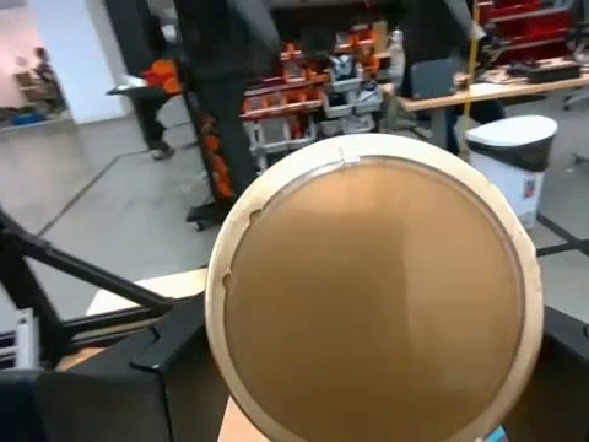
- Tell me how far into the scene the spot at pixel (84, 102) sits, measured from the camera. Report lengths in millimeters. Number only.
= 4977
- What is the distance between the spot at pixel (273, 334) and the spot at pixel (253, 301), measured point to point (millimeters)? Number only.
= 7
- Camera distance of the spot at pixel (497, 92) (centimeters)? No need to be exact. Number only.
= 204
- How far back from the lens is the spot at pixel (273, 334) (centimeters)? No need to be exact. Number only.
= 7
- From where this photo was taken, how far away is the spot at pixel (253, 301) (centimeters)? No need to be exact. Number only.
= 7
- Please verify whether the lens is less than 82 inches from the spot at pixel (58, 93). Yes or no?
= No.
